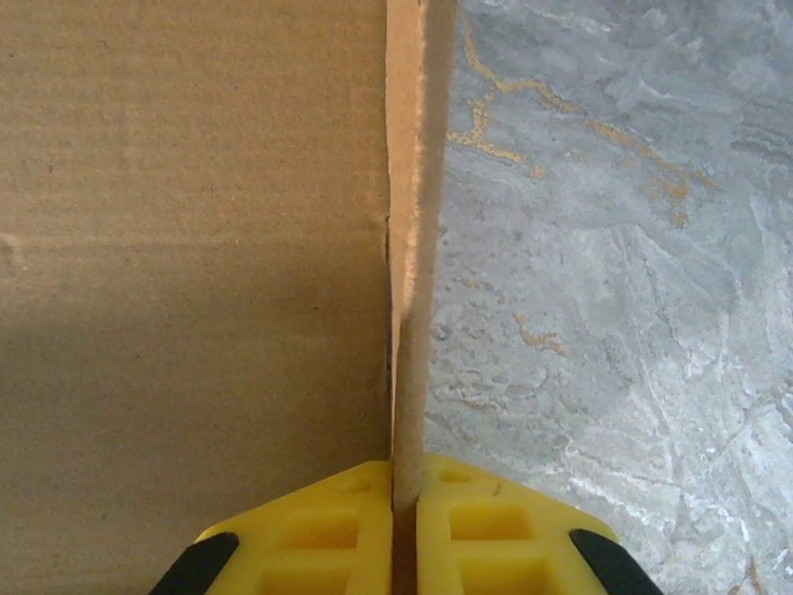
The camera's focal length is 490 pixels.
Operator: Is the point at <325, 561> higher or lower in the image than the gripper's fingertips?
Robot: lower
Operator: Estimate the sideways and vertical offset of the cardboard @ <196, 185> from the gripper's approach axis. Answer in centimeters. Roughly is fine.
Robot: left: 4 centimeters; up: 5 centimeters
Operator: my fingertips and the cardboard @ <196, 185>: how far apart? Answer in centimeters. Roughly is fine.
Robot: 7 centimeters
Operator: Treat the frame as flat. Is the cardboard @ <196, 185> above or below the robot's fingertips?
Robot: above
